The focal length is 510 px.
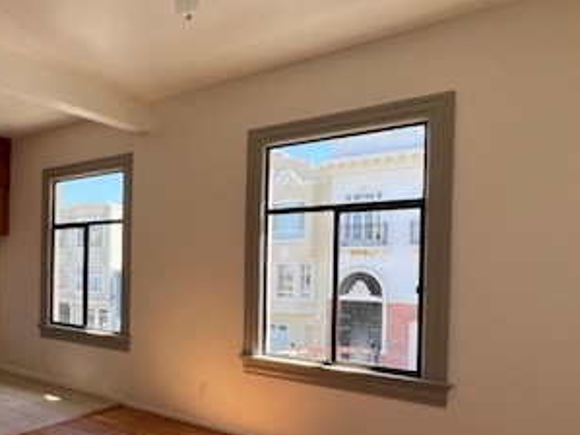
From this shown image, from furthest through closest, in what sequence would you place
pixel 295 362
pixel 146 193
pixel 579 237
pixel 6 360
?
pixel 6 360 > pixel 146 193 > pixel 295 362 > pixel 579 237

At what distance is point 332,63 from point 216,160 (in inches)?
43.9

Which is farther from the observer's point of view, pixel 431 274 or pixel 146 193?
pixel 146 193

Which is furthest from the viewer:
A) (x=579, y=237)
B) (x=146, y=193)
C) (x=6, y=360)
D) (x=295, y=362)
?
(x=6, y=360)

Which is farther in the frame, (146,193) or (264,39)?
(146,193)

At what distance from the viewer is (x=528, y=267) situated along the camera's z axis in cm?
321

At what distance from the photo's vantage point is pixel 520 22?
3367mm

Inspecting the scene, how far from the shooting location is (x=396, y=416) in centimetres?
342

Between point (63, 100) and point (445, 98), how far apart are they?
2636 mm

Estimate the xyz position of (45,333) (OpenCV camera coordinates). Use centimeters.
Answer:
(-272, 128, 514)

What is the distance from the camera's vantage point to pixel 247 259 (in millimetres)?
4007

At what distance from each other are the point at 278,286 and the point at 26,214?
3400mm

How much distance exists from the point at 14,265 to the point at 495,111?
508 cm

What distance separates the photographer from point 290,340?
3896mm

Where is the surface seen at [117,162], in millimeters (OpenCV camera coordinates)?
(-1697, -541, 4813)

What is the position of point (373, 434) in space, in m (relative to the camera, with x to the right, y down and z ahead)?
(0.52, 1.45, 3.48)

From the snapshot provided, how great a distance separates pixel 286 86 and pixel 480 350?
87.5 inches

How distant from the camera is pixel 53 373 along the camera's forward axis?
507 cm

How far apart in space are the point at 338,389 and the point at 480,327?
0.98 metres

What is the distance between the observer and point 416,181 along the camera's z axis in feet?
11.8

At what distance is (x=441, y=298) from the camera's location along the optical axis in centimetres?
337

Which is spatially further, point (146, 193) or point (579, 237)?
point (146, 193)

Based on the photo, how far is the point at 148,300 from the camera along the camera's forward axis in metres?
4.48
